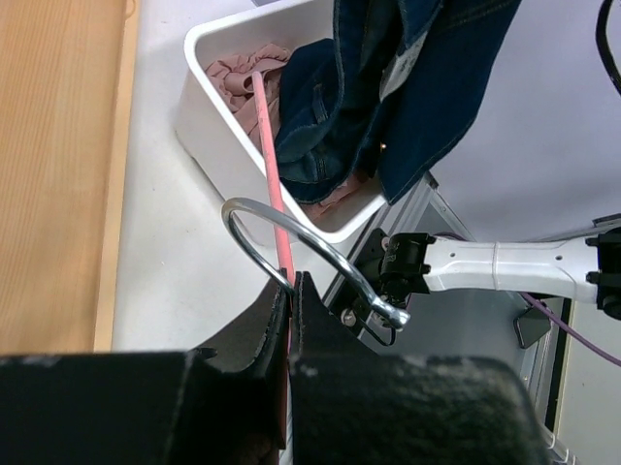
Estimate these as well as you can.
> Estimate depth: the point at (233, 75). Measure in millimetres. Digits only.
463
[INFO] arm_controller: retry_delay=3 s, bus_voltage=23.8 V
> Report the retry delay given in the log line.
The retry delay is 3 s.
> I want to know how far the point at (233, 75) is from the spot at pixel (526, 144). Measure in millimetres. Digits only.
513
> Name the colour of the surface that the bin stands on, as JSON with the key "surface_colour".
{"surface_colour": "white"}
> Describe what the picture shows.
A robot's wrist camera looks past dark gripper jaws and a curved metal hook toward a white bin holding dark blue denim and pink fabric, with a wooden tray on the left and another robot arm on the right.
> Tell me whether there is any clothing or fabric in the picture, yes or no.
Yes, there is.
